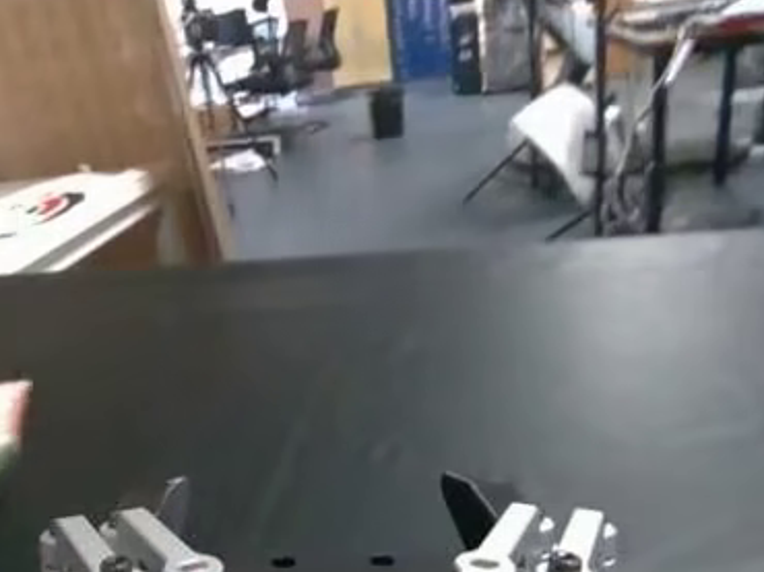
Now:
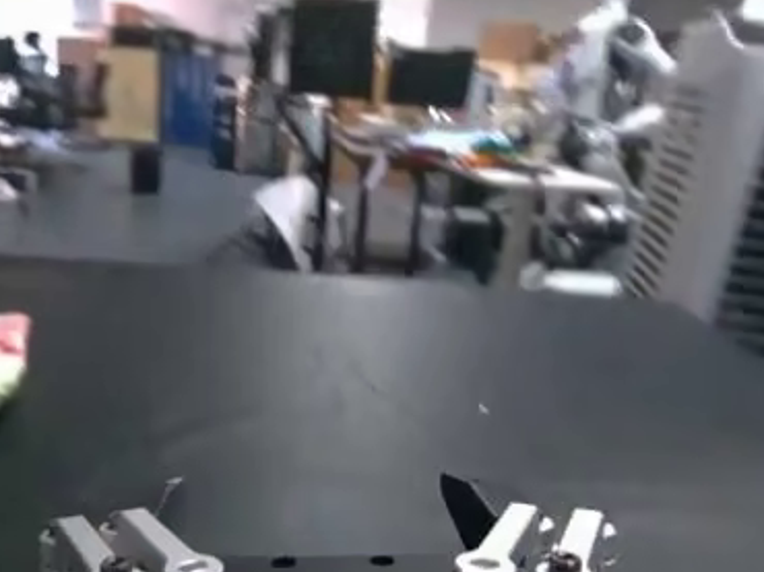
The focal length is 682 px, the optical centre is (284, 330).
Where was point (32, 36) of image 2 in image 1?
[259, 0]
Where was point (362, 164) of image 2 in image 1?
[657, 53]
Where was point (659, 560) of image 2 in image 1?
out of view
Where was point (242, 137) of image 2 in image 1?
[487, 54]
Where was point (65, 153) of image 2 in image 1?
[304, 112]
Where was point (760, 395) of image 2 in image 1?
out of view
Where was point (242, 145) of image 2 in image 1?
[487, 64]
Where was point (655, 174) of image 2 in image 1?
out of view
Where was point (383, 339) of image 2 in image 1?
out of view
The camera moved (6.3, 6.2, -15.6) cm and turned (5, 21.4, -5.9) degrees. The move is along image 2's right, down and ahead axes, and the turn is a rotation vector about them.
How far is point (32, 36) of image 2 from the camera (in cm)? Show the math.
Match in image 1: (259, 0)
Lens distortion: small
With the camera's turn undone = (259, 0) rotated by (-5, -21.4, 5.9) degrees = (28, 35)
Shift in x = 28 − 32 = -4 px, too small to triangulate
Depth ≈ 637.6 cm
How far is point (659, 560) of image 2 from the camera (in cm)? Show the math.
Match in image 1: out of view, so can't triangulate
Depth ≈ 36.1 cm
